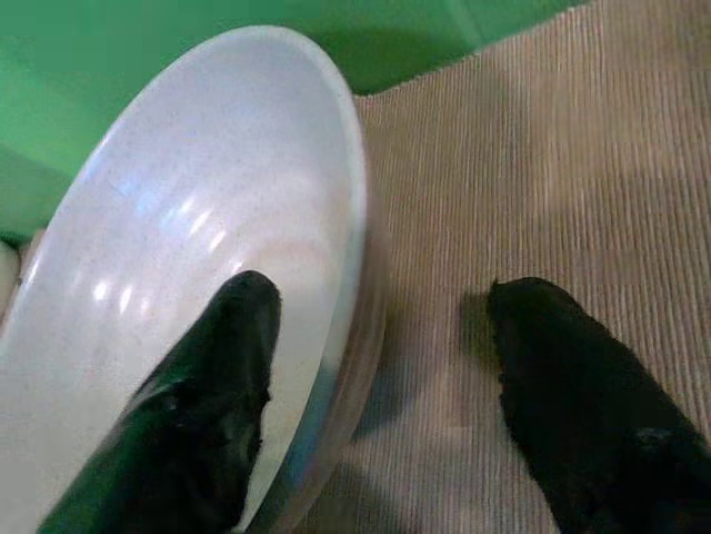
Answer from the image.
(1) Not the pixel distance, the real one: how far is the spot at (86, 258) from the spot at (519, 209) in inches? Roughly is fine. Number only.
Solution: 6
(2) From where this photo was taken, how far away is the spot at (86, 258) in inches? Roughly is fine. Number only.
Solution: 7
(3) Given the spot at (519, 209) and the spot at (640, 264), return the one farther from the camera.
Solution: spot at (519, 209)
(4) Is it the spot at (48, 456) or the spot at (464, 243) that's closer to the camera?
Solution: spot at (464, 243)
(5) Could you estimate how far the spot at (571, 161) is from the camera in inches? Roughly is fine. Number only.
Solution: 4
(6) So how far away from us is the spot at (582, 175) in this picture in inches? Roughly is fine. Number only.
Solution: 4
